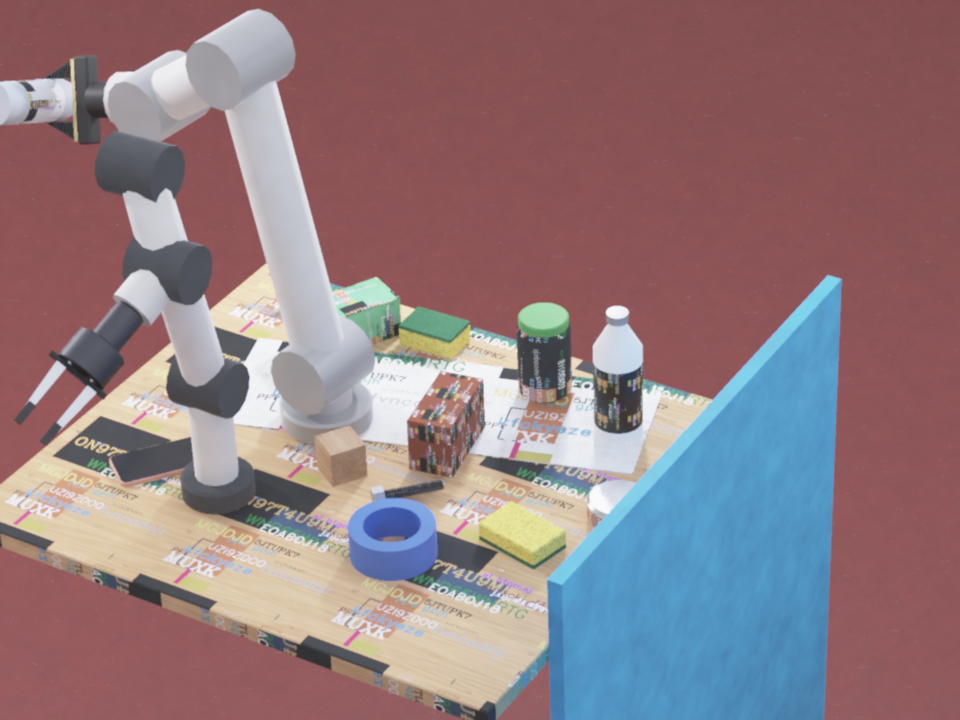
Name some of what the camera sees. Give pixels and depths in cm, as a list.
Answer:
- bottle (35,101): 424.9 cm
- box (446,424): 410.8 cm

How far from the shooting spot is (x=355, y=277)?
607.7cm

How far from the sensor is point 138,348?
589.1 centimetres

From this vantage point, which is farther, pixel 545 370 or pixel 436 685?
pixel 545 370

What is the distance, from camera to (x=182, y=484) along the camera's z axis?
4104mm

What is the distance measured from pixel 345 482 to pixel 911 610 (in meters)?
1.38

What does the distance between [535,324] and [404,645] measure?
575mm

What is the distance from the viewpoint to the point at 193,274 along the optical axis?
12.255 feet

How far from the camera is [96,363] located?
368.3 centimetres

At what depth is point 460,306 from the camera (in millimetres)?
5977

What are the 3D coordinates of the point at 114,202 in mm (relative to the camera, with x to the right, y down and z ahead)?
(-757, -326, 6348)

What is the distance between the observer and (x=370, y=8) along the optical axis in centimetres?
703.2

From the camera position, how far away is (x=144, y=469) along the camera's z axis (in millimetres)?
4175

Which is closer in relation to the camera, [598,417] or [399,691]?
[399,691]

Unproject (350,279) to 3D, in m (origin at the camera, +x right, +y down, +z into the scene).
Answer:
(-0.257, -0.160, 6.072)

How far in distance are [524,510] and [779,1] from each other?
3.19m

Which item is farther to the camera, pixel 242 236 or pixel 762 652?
pixel 242 236

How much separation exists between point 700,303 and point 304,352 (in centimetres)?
192.3
